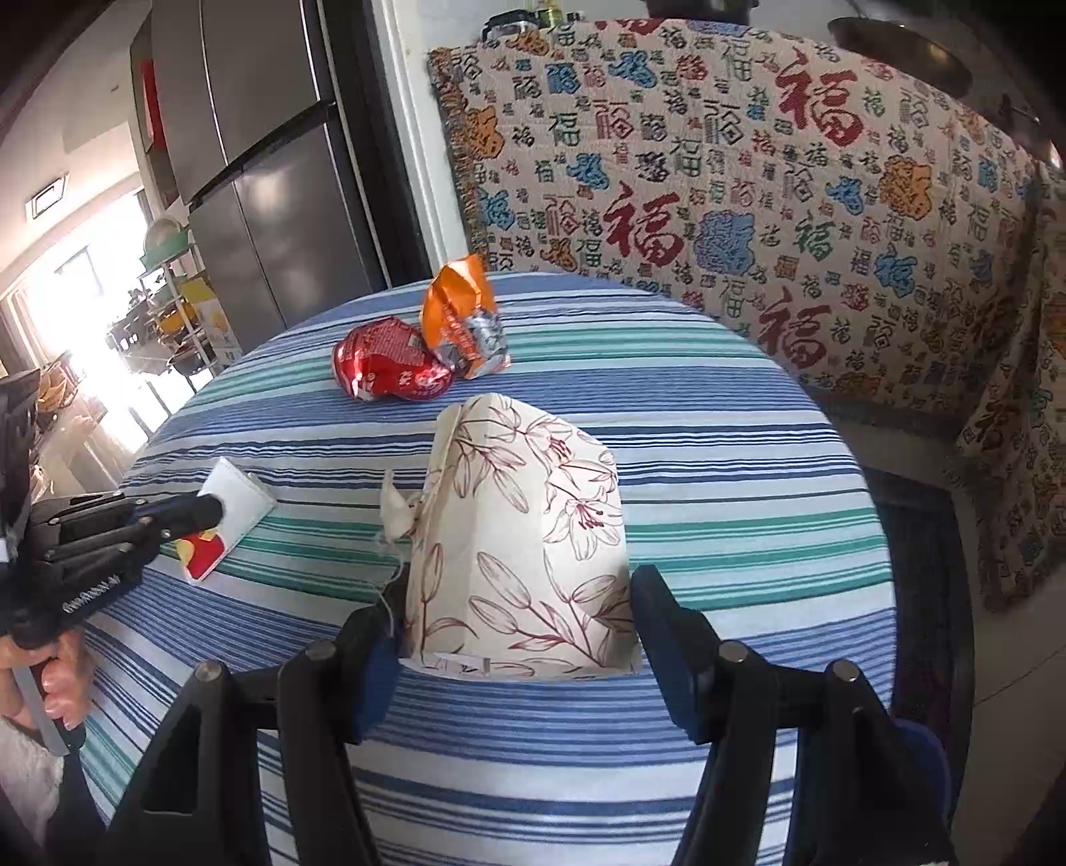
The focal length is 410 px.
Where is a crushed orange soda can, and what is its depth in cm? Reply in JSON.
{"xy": [464, 335], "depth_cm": 26.7}
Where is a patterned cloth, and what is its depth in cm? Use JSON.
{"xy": [745, 497], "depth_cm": 18.9}
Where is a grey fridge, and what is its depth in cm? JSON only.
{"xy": [283, 145], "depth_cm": 49.8}
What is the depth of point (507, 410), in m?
0.13
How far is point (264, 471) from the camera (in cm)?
24.4
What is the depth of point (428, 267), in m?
0.60
